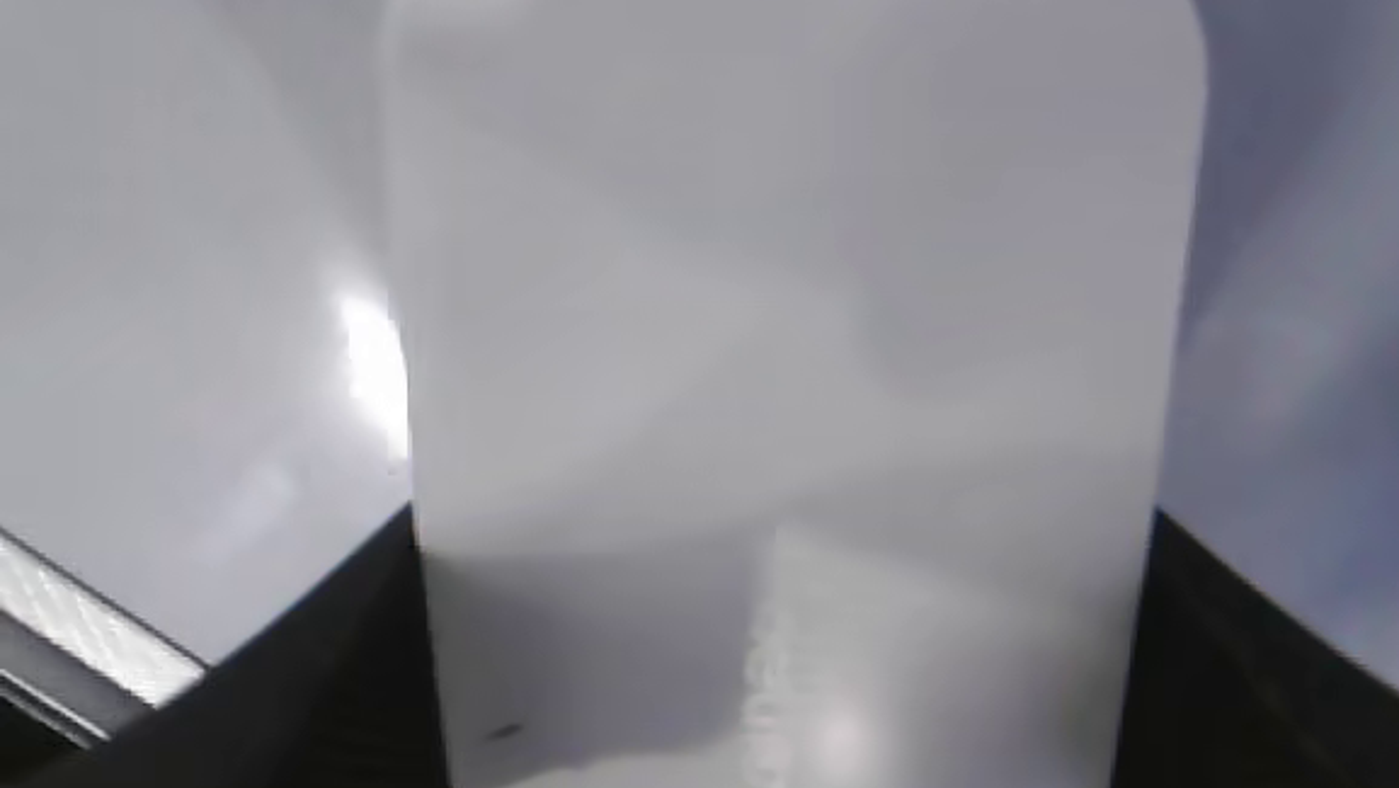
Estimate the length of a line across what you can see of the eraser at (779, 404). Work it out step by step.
Actual size ≈ 6.1 cm
Opposite edges: (410, 404), (1165, 404)
Size in pixels = 1165 − 410 = 755 px
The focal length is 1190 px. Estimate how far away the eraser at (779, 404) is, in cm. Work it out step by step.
Depth = focal length × actual size / size in pixels = 1190 × 6.1 / 755 = 9.6 cm
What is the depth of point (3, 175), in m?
0.140
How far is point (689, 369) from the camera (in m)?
0.097
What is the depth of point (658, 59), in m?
0.089
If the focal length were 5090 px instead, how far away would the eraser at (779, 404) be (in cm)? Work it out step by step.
Depth = focal length × actual size / size in pixels = 5090 × 6.1 / 755 = 41.1 cm
